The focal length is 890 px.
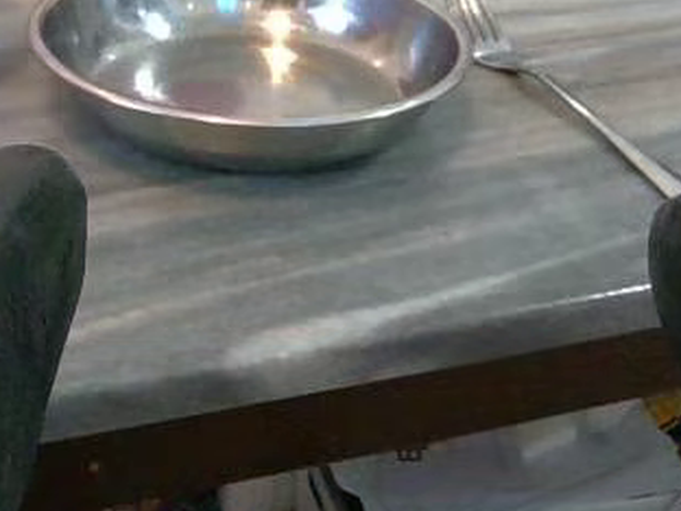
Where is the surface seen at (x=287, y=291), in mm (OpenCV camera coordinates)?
(-15, 10, 244)

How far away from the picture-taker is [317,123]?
10.22 inches

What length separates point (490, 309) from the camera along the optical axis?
248mm

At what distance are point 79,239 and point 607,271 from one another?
197 millimetres

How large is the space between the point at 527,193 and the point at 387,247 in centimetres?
6.1

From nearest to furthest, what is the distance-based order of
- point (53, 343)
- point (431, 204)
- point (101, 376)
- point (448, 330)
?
point (53, 343) < point (101, 376) < point (448, 330) < point (431, 204)

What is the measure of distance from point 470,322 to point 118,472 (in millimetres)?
100

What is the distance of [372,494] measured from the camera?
0.771 metres

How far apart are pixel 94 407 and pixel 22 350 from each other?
139mm

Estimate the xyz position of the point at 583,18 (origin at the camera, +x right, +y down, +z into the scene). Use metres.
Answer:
(0.124, -0.121, 0.444)

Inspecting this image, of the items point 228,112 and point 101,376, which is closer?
point 101,376

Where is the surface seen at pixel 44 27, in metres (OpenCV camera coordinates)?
(-0.105, -0.080, 0.304)

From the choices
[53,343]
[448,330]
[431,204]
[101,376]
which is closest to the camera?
[53,343]

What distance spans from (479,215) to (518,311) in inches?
1.77

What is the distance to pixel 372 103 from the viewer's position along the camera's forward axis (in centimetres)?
33.2

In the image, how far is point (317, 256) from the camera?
258 millimetres

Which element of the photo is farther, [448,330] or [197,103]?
[197,103]

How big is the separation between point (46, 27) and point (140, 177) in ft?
0.244

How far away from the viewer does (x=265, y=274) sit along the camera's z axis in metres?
0.249

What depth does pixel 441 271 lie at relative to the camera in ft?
0.847

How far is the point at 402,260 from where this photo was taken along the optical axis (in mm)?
261

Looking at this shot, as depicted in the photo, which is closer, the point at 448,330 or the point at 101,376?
the point at 101,376

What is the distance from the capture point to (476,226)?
278 millimetres
